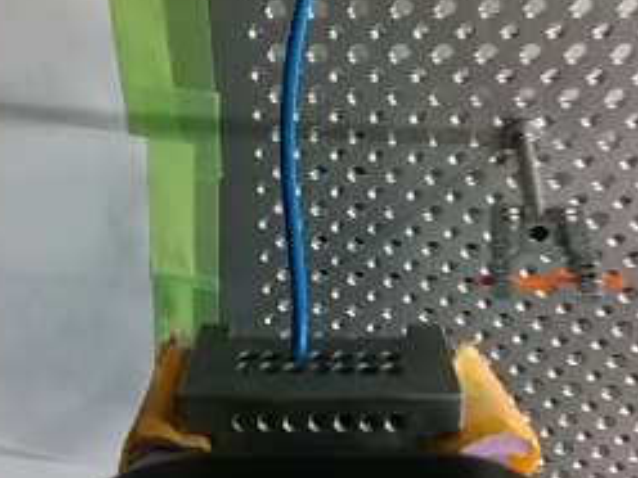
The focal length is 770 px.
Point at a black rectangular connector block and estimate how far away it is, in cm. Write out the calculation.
Location: (369, 397)
Edges: (178, 389), (459, 389)
Size in the image = 459 - 178 = 281 px
Actual size ~ 4.0 cm
Depth = focal length * actual size / size in the image = 770 * 4.0 / 281 = 11.0 cm
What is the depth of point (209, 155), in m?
0.410
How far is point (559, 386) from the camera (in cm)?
43.0
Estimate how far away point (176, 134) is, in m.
0.409
